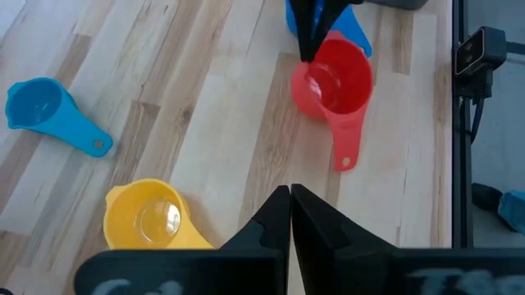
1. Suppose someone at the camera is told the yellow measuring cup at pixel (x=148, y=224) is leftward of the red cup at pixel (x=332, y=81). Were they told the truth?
Yes.
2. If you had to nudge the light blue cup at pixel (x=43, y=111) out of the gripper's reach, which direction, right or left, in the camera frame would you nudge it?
Left.
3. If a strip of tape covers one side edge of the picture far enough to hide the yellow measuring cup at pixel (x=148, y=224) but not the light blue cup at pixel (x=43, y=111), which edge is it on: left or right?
Right.
